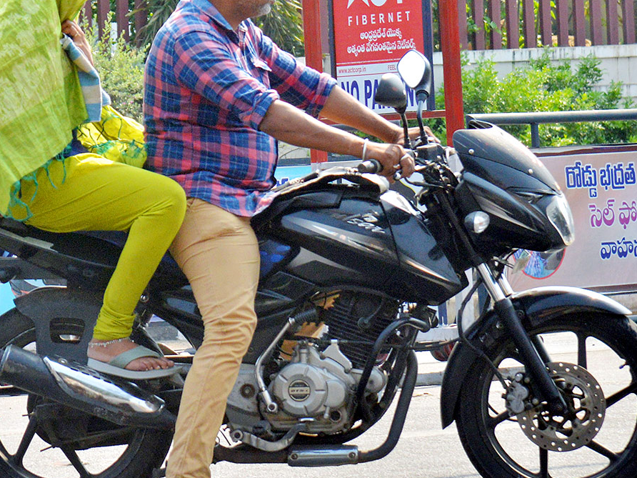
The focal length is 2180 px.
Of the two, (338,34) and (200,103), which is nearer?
(200,103)

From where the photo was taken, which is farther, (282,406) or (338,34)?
(338,34)

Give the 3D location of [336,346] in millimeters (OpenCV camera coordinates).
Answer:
(59, 349, 7054)

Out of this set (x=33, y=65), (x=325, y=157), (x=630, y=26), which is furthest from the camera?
(x=630, y=26)

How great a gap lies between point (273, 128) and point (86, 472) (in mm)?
1463

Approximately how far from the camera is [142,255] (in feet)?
22.5

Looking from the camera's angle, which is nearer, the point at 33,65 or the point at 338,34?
the point at 33,65

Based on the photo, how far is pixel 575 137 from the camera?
23.4m

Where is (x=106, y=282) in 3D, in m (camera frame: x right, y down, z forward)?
(-0.70, 0.14, 7.21)

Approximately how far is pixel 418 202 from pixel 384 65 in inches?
281

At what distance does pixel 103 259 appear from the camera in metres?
7.16

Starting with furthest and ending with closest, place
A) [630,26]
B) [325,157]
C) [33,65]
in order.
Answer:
[630,26] > [325,157] > [33,65]

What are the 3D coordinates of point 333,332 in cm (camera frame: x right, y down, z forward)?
(5, 31, 714)

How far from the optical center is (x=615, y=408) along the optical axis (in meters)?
7.16

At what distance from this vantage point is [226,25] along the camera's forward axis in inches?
283

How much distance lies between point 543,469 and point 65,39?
2.13m

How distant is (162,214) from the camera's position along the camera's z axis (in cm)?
685

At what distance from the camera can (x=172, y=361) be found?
23.8ft

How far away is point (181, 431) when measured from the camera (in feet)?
22.5

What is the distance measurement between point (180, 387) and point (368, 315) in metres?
0.67

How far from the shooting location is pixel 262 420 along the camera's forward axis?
23.2 ft

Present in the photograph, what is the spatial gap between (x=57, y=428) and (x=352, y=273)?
1.20m

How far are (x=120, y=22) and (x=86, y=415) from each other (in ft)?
53.0
